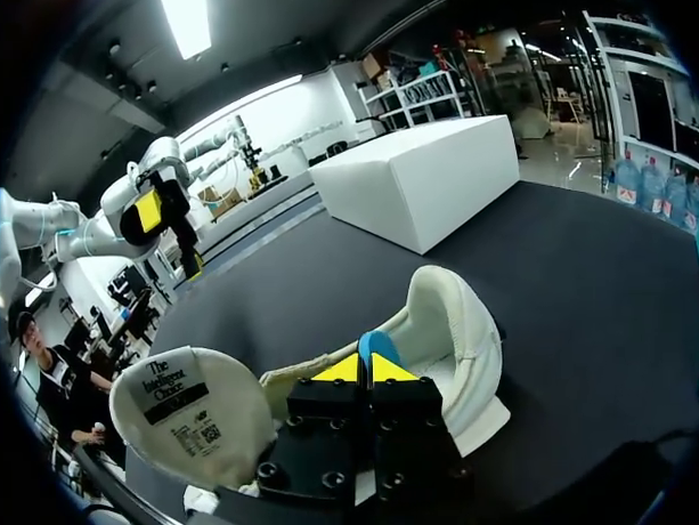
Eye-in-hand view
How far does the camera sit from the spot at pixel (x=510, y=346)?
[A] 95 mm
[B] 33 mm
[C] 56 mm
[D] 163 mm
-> D
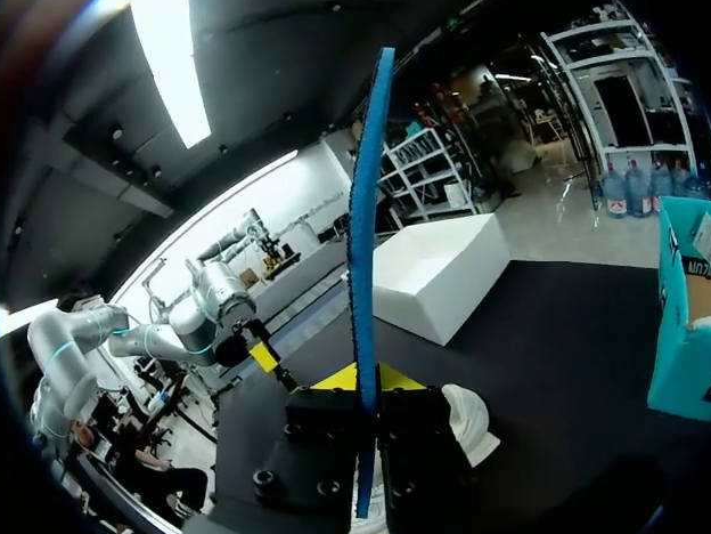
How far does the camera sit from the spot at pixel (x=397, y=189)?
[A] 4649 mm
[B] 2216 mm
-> A
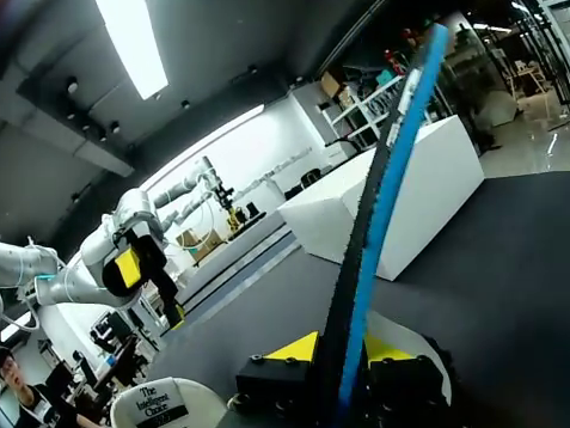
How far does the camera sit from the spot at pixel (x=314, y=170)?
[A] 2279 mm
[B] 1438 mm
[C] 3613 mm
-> C
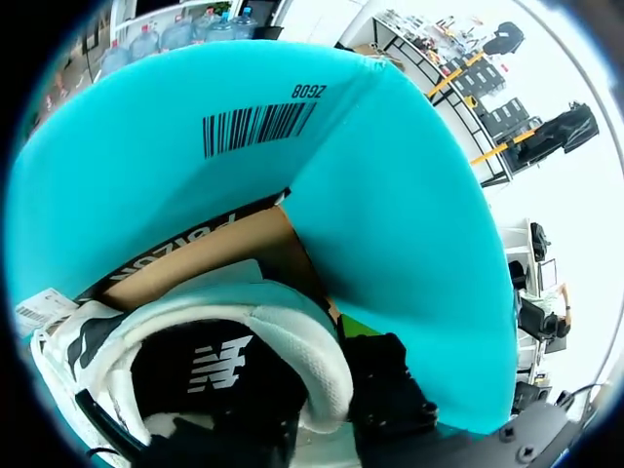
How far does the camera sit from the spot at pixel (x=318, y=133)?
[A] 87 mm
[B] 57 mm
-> A
